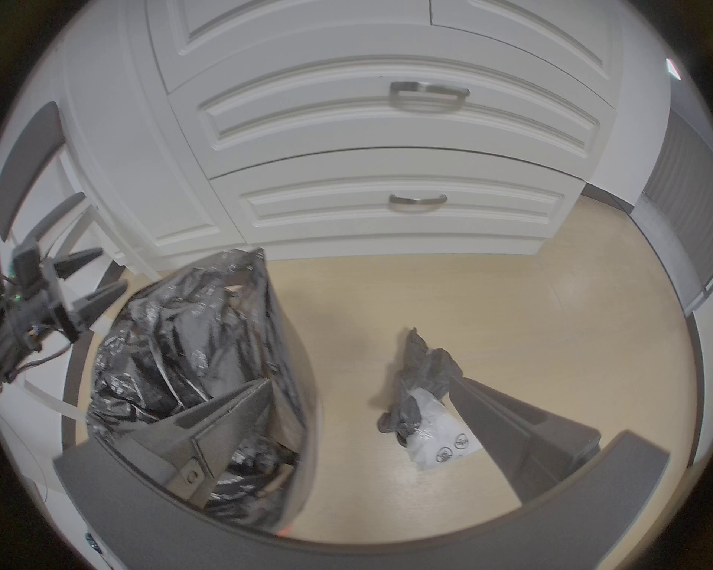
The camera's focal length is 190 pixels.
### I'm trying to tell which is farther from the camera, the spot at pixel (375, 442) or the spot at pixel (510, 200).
The spot at pixel (510, 200).

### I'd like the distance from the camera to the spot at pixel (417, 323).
37.5 cm.

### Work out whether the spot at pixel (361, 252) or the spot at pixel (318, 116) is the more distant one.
The spot at pixel (361, 252).

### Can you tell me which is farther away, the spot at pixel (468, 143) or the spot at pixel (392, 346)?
The spot at pixel (392, 346).

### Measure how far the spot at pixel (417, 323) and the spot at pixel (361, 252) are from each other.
21.7 cm.

